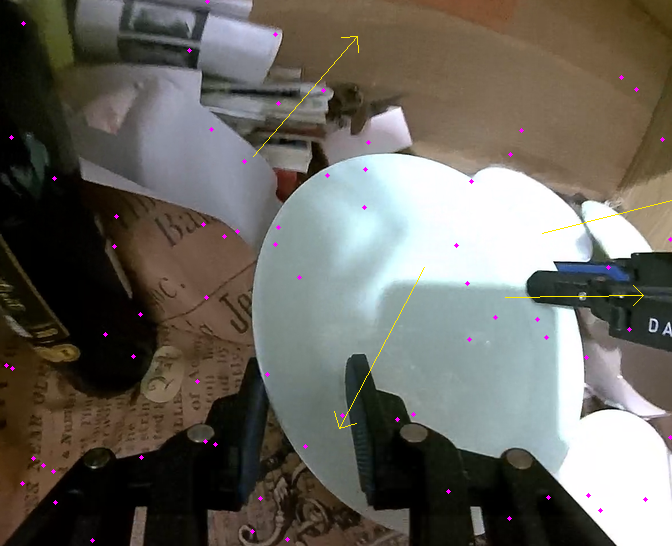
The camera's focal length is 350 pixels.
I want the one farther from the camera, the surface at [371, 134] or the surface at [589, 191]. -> the surface at [589, 191]
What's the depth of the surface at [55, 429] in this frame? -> about 148 millimetres
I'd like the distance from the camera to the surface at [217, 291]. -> about 190 millimetres
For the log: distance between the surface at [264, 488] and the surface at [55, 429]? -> about 135 millimetres
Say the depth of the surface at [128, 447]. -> about 148 millimetres
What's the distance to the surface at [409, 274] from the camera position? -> about 167 millimetres
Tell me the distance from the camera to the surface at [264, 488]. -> about 150 millimetres
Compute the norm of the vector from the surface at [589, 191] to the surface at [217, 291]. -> about 534 millimetres
